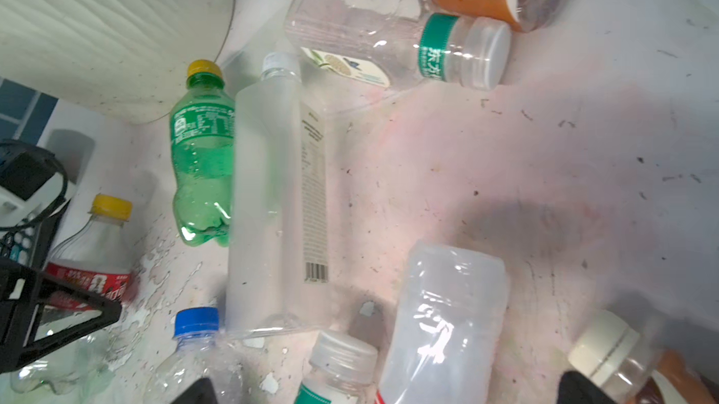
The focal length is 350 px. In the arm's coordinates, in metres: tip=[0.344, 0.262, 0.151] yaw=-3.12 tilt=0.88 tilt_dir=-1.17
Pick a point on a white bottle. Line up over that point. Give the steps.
White bottle: at (447, 325)
Going straight down, the gripper lands at: (449, 362)
Offset right in the image ≈ 0.001 m
Offset up in the image ≈ 0.016 m
Image right, in the arm's axes = (cos(yaw), sin(yaw)) = (cos(-3.12), sin(-3.12)) = (-1.000, -0.022)
Image up, in the arm's axes = (-sin(yaw), cos(yaw)) = (0.022, -1.000)
Move = offset right × image right + offset up × image up = 0.001 × (-1.000, -0.022) + 0.016 × (0.022, -1.000) = (-0.001, -0.016) m
New position = tip + move = (0.344, 0.262) + (-0.001, -0.016) = (0.343, 0.246) m
Length of the move = √((-0.001)² + (-0.016)²) = 0.016 m
Lined up to begin with (within 0.02 m)? 0.016 < 0.02, so yes
